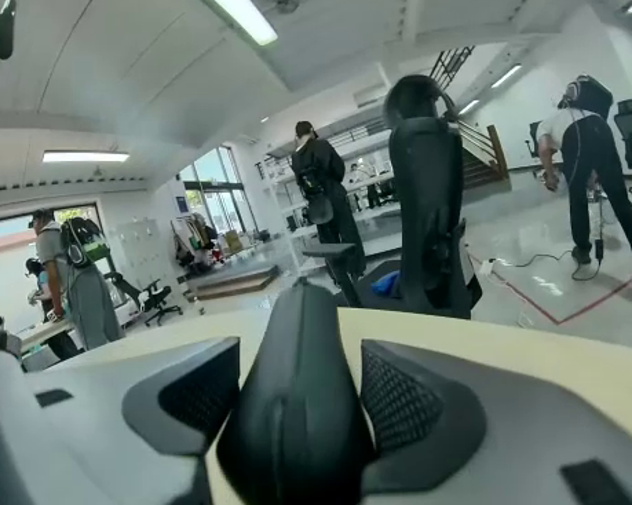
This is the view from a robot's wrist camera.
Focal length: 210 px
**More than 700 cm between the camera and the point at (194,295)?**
no

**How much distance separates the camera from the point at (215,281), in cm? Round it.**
The depth is 366 cm.

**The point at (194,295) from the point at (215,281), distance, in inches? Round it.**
Roughly 20 in.

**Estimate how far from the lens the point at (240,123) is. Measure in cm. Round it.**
299 cm from the camera.

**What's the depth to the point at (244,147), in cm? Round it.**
About 560 cm.

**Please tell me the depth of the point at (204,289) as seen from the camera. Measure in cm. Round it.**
Approximately 369 cm.

